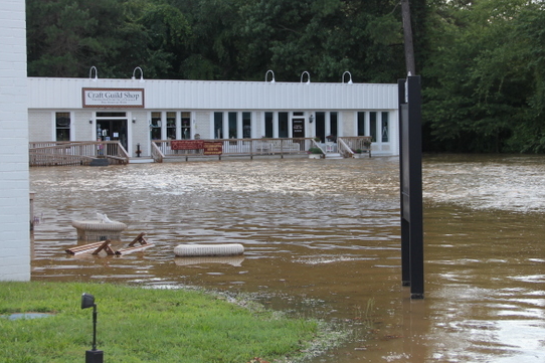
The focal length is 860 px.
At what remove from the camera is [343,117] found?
52649 millimetres

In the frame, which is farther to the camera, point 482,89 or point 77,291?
point 482,89

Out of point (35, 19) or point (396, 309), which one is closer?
point (396, 309)

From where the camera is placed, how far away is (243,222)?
1741 cm

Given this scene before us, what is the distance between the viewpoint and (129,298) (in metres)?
9.19

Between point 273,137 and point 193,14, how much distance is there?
21400 mm

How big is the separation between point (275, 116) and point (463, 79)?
14037 millimetres

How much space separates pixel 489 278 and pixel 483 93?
45.1 m

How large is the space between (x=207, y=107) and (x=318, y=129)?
7638mm

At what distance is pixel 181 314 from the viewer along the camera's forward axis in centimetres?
841

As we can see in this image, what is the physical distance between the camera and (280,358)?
7.19 m

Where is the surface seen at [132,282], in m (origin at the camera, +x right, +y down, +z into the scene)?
(-1.80, 1.29, 11.14)

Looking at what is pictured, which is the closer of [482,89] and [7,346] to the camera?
[7,346]

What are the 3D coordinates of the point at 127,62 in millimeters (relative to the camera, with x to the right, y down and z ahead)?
(-10917, -8924, 64698)

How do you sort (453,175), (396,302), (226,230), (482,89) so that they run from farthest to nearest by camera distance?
(482,89) > (453,175) > (226,230) > (396,302)

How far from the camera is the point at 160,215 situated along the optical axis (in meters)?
18.9

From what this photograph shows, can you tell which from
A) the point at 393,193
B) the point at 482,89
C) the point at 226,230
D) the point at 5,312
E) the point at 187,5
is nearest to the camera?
the point at 5,312

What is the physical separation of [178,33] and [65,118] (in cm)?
2389

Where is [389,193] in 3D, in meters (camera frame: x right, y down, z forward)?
(3.28, 0.34, 23.92)

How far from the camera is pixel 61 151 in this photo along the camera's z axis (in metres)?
42.5

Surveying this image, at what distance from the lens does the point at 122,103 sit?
45.6m

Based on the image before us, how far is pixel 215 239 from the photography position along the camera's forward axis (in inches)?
591

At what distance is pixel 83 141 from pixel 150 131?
4369 mm
